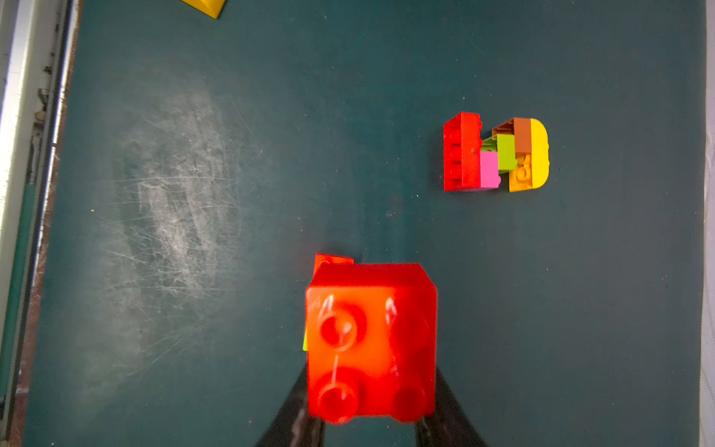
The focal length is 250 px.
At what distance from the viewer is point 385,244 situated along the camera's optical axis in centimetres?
24.6

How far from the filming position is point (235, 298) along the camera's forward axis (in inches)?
8.36

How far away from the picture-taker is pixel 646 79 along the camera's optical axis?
342mm

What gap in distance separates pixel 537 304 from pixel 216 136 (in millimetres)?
370

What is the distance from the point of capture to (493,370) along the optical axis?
0.893 feet

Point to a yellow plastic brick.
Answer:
(205, 5)

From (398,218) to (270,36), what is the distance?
19.4 cm

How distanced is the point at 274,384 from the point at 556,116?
409mm

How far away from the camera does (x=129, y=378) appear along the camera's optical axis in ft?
0.633

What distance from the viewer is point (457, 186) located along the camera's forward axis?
24.7cm

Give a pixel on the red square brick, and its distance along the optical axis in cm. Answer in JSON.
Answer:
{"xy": [371, 332], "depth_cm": 6.6}

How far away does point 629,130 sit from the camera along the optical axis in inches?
13.06

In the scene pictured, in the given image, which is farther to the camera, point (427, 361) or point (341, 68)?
point (341, 68)

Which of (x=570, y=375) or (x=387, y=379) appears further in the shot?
(x=570, y=375)

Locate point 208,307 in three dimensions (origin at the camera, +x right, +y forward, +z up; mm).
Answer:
(-126, 207, -67)

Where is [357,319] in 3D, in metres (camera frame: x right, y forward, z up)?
(-0.001, 0.065, -0.024)

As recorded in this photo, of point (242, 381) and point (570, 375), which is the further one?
point (570, 375)

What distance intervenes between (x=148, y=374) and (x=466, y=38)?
419 millimetres

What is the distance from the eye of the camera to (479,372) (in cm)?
26.8
